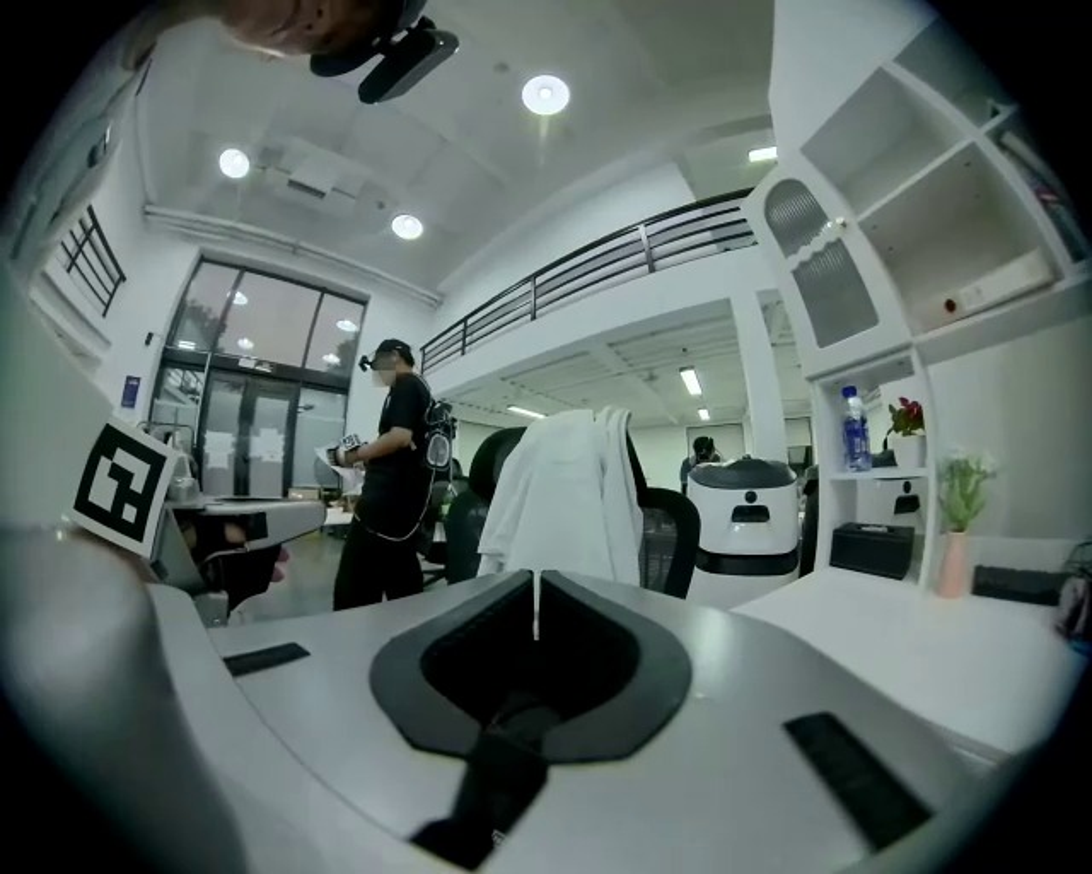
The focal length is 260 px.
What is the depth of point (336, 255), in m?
2.995
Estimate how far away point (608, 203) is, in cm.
272.9
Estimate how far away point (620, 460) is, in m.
0.399
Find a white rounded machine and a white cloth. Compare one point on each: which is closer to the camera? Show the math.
White rounded machine: at (748, 511), depth ≈ 93.4 cm
White cloth: at (562, 497), depth ≈ 39.6 cm
Depths: 39.6 < 93.4
Closer: white cloth
